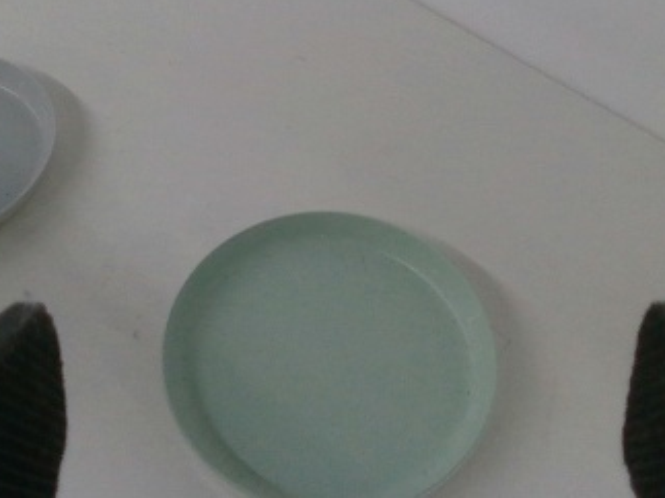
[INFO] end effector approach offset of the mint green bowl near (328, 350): 0.360 meters.
